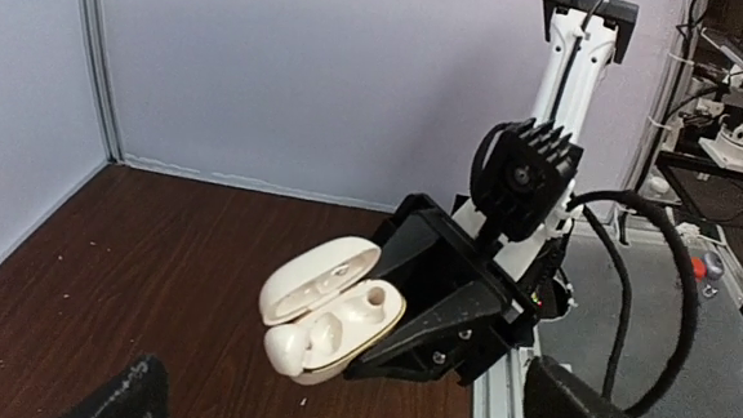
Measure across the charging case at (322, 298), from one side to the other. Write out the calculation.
Physical span ~ 4.2 cm
Opposite edges: (301, 256), (352, 359)
Apparent span = sqrt((352 - 301)**2 + (359 - 256)**2) = 115 px
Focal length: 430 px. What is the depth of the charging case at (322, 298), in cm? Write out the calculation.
Distance from the camera = focal length * physical span / apparent span = 430 * 4.2 / 115 = 15.7 cm
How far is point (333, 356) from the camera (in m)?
0.140
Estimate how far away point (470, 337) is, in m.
0.192
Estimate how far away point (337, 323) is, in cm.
15.0
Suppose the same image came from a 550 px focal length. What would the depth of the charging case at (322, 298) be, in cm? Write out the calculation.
Distance from the camera = focal length * physical span / apparent span = 550 * 4.2 / 115 = 20.1 cm
